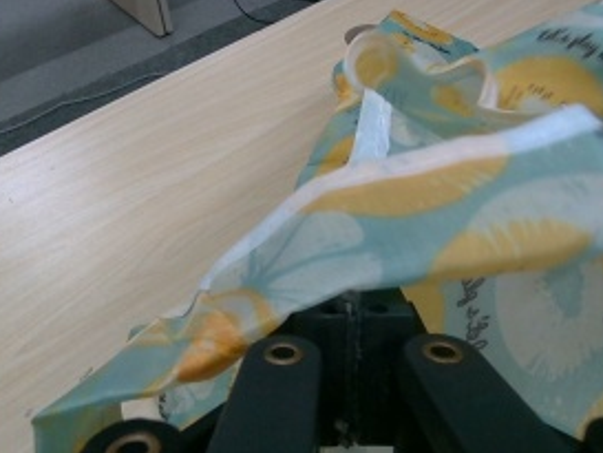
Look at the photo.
In this picture, how far from the camera is the cloth at (489, 208)? No need to be exact.
approximately 9 cm
Tell me the distance from the viewpoint to the point at (595, 224). No need to be exact.
approximately 9 cm
The point at (168, 149) or the point at (559, 54), which one's closer?
the point at (559, 54)
What distance separates the point at (241, 317) from the camera? No need to be exact.
approximately 9 cm
What is the direct line distance between the point at (511, 325) and the cloth at (489, 208)? No need to be exact.
approximately 6 cm
Is it the case that the point at (467, 310) is closer to the camera than the point at (213, 323)? Answer yes or no.
no
How far into the scene is the point at (511, 325), counting from the camera? No need to be exact.
approximately 14 cm
